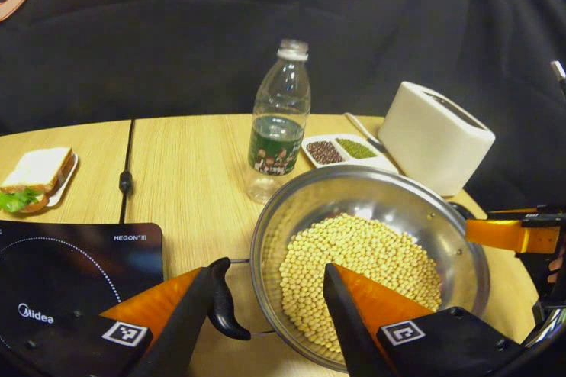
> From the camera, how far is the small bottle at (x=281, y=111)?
Depth: 24.7 centimeters.
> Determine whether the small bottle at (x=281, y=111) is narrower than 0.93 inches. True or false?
False.
